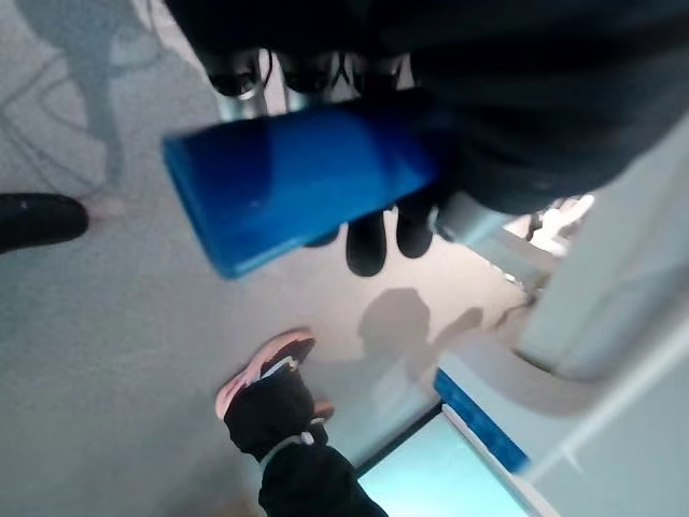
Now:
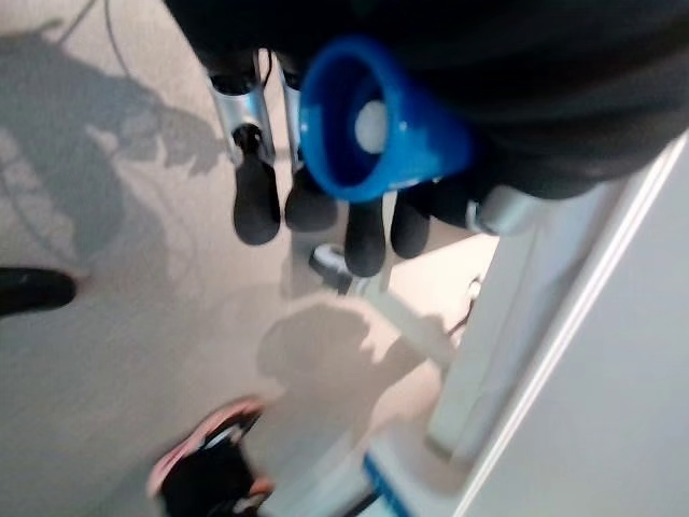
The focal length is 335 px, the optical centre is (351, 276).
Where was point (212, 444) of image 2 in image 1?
[270, 372]
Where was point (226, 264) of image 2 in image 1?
hidden
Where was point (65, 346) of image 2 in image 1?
[96, 279]
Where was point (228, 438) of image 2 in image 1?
[286, 366]
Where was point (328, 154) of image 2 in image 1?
moved
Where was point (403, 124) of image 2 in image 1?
moved
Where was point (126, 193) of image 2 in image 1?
[117, 88]
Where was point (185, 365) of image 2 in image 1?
[227, 296]
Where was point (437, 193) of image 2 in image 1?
on the gripper
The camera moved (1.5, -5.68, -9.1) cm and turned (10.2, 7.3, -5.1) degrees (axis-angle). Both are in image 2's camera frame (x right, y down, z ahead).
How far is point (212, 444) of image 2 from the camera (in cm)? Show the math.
Same point in image 1: (270, 372)
Lens distortion: small
Without the rotation = (270, 372) rotated by (-10.2, -7.3, 5.1) degrees = (203, 436)
Disparity in x = 203 - 212 = -9 px, too small to triangulate
Estimated depth: about 74.9 cm
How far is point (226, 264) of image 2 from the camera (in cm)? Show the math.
Same point in image 1: hidden, so can't triangulate
Estimated depth: about 61.3 cm
